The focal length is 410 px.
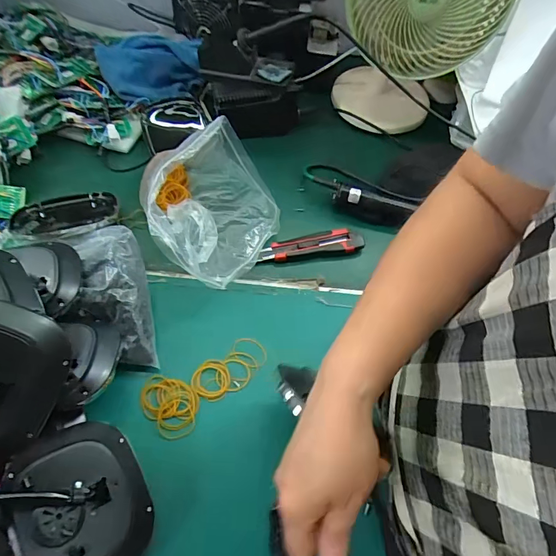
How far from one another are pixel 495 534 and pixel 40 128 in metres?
0.80

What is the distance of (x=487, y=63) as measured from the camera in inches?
26.57

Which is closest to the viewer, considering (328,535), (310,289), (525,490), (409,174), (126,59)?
(525,490)

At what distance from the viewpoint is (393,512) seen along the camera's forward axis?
38.7cm

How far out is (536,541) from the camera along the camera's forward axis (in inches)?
8.52

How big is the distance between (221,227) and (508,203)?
1.308 feet

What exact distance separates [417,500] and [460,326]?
0.521ft

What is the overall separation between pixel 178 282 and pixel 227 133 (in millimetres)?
212

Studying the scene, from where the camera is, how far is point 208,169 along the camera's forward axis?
650 mm

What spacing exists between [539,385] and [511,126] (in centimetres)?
14.7

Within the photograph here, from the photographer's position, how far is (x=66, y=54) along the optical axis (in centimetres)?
77.2

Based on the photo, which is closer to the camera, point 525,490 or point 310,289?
point 525,490

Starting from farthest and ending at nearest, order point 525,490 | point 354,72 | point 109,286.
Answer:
point 354,72 > point 109,286 > point 525,490

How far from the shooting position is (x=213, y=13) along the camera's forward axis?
788mm

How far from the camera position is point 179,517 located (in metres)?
0.45

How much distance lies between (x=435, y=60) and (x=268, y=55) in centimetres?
28.2

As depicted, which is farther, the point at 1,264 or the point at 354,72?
the point at 354,72

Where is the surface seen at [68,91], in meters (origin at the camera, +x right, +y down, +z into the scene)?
(-0.364, -0.324, 0.709)

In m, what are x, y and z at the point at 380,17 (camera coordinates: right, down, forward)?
(0.151, -0.385, 0.601)

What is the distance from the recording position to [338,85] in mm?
784

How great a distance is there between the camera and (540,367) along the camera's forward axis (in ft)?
0.72

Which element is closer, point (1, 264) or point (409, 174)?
point (1, 264)

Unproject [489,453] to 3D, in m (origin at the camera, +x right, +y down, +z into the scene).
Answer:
(0.135, 0.111, 0.258)
